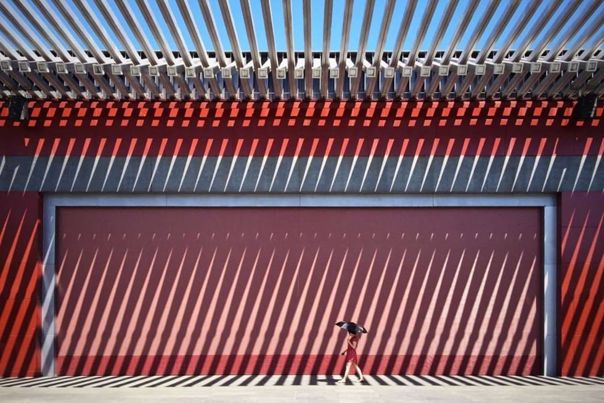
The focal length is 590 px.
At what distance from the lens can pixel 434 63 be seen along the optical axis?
9781 mm

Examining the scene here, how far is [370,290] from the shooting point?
459 inches

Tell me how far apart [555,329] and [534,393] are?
2.37 meters

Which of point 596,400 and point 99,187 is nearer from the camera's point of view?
point 596,400

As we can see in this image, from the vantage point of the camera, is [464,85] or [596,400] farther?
[464,85]

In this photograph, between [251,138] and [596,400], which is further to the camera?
[251,138]

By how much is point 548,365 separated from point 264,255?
598 centimetres

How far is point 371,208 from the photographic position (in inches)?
464

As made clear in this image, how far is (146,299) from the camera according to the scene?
11.6 metres

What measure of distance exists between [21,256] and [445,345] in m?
8.54

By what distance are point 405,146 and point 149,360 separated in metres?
6.59

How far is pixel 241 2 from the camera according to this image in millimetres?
7457

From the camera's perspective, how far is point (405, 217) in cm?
1175

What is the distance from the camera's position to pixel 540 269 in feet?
38.4

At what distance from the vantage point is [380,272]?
11.7m

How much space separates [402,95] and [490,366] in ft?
18.4

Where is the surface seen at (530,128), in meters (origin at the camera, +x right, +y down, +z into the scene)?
(4.55, -1.45, 11.67)

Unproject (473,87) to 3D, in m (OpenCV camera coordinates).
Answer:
(3.48, -2.31, 11.94)

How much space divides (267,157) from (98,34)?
4264 mm

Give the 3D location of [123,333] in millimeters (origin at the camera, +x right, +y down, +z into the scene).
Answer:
(-3526, 2606, 11578)

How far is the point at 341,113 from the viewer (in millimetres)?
11711
